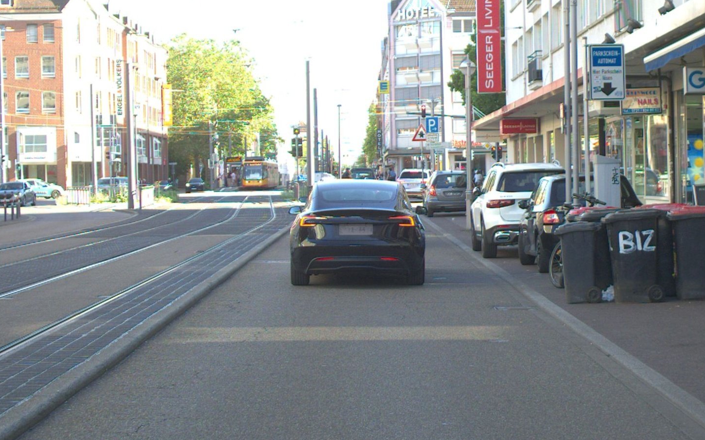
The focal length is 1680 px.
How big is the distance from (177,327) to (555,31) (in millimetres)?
45538

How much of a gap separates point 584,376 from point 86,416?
3.96m

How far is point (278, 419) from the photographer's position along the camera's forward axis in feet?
34.3

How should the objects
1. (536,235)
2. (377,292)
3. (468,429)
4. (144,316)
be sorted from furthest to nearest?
1. (536,235)
2. (377,292)
3. (144,316)
4. (468,429)

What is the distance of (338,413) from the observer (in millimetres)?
10678

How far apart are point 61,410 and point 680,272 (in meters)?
10.6

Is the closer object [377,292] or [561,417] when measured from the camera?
[561,417]

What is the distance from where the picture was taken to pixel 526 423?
405 inches

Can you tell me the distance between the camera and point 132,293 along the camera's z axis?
19864 millimetres

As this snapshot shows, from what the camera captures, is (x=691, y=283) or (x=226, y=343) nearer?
(x=226, y=343)

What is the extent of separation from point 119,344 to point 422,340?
2.81 meters

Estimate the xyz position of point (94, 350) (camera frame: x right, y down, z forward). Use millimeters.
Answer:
(-2130, 1068, 13898)

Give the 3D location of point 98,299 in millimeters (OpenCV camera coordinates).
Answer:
(-2864, 900, 19022)

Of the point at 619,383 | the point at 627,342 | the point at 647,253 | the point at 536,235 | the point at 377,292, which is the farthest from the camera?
the point at 536,235

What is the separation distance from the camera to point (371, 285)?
22.4 meters

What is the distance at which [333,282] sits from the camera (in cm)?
2198

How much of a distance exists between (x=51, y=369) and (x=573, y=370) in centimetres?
394

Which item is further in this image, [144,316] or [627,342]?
[144,316]

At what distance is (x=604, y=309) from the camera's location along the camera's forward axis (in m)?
18.1

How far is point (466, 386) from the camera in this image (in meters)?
12.0

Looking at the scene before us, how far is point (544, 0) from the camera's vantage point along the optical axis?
63.3m

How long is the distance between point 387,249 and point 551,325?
218 inches

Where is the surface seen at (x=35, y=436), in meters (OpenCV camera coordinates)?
(-1.82, 1.24, 9.69)
